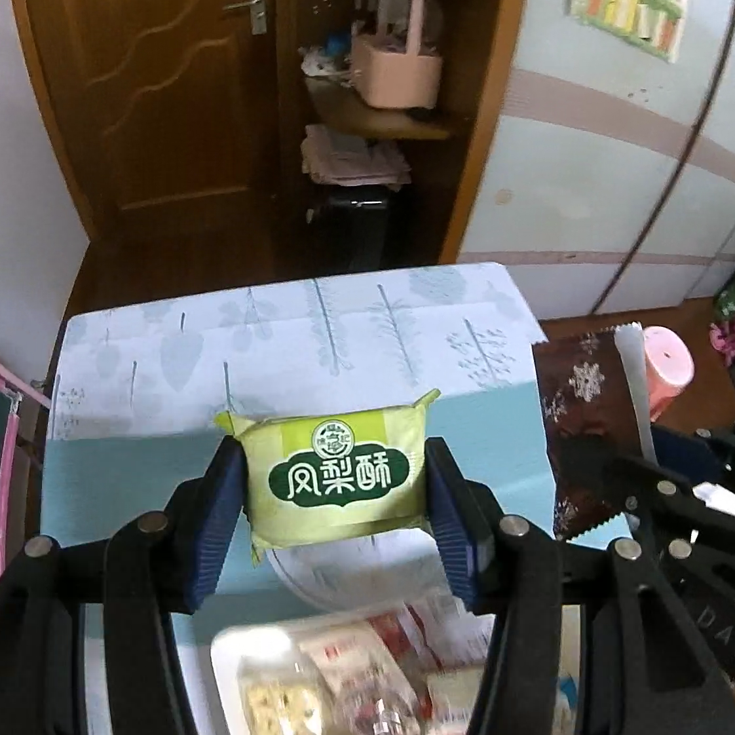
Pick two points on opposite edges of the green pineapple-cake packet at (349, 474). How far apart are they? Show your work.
Physical size ~ 4.9 cm
Edge pixels: (246, 486), (424, 467)
Apparent size = sqrt((424 - 246)**2 + (486 - 467)**2) = 179 px
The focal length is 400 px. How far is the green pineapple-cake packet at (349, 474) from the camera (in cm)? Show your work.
Distance from the camera = focal length * physical size / apparent size = 400 * 4.9 / 179 = 10.9 cm
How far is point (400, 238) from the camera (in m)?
1.237
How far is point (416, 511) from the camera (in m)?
0.104
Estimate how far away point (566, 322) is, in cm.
137.6
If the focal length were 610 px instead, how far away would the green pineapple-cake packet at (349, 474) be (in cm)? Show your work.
Distance from the camera = focal length * physical size / apparent size = 610 * 4.9 / 179 = 16.7 cm
